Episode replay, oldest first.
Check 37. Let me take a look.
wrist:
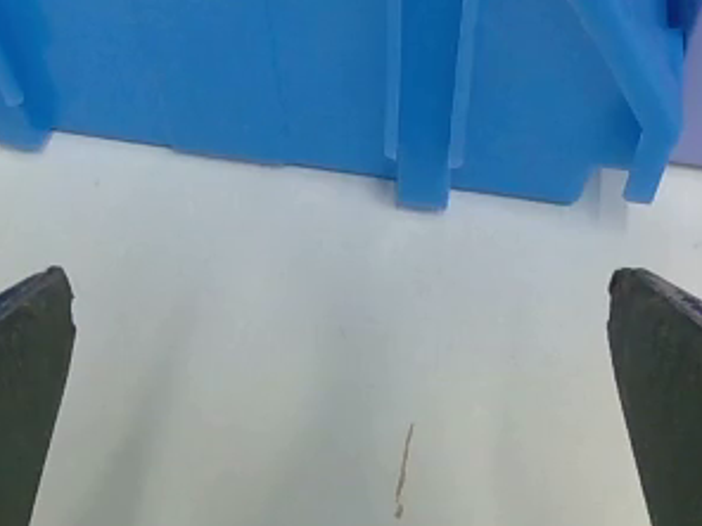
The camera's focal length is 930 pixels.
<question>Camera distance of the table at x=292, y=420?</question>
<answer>Depth: 25.2 centimeters.</answer>
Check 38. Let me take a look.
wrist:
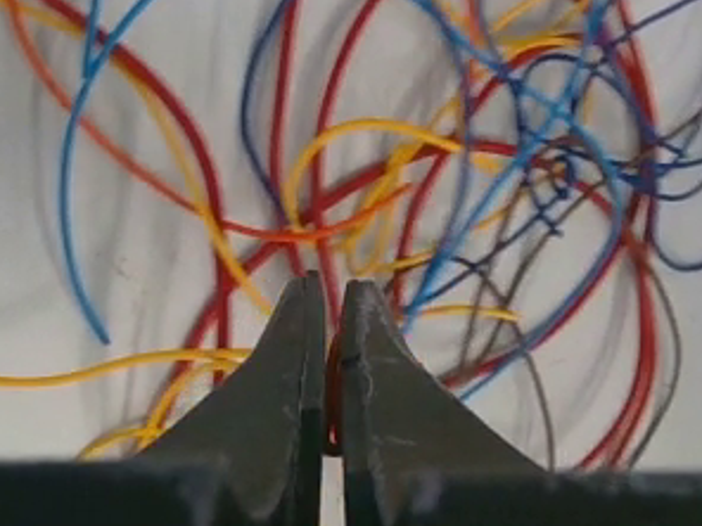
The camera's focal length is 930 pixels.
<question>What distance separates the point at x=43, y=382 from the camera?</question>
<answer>I'd say 21.2 centimeters.</answer>
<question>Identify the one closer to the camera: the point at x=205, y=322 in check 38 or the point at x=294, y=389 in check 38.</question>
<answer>The nearer one is the point at x=294, y=389 in check 38.</answer>
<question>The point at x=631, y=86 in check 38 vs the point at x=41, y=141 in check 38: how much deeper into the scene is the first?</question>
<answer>Roughly 7.3 centimeters.</answer>
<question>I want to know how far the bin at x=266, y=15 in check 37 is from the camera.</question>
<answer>Maybe 23.6 centimeters.</answer>
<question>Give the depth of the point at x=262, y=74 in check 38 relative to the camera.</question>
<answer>Roughly 21.8 centimeters from the viewpoint.</answer>
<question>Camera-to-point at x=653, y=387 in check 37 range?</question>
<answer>Looks like 13.2 centimeters.</answer>
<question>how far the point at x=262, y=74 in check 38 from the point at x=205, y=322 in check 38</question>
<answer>6.2 centimeters</answer>
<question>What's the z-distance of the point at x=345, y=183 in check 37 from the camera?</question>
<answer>It's about 29.6 centimeters away.</answer>
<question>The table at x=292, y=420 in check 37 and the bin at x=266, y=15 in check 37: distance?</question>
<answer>10.7 centimeters</answer>
